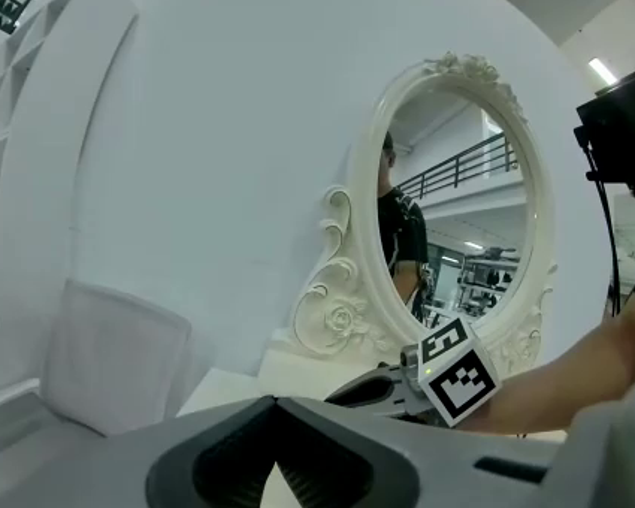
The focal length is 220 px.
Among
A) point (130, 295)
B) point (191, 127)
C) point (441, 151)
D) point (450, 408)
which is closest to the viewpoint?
point (450, 408)

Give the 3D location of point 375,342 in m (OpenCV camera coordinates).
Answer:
(0.120, 0.171, 0.426)

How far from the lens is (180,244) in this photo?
468 mm

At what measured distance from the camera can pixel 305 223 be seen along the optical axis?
483mm

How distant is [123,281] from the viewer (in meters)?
0.46

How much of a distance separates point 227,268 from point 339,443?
0.47 m

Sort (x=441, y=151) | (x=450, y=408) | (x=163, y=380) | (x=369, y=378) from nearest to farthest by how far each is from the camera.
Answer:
(x=450, y=408) < (x=369, y=378) < (x=163, y=380) < (x=441, y=151)

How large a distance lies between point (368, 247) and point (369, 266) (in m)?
0.04

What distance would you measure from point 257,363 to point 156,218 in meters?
0.44

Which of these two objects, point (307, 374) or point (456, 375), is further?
point (307, 374)

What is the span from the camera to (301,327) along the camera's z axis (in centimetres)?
40.4

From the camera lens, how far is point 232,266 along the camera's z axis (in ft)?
1.56

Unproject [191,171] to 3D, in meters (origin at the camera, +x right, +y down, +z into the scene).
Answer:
(-0.283, -0.205, 0.470)

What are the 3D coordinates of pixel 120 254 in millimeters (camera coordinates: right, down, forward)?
(-512, -16, 456)

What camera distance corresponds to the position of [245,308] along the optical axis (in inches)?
18.82

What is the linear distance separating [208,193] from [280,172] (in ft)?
0.55

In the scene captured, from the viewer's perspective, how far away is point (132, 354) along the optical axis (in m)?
0.34

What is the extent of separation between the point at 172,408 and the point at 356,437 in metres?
0.51

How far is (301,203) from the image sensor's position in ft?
1.58

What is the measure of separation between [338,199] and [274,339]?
288 mm

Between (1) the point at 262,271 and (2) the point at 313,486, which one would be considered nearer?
(2) the point at 313,486

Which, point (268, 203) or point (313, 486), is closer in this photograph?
point (313, 486)

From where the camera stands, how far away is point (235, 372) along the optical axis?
18.60 inches
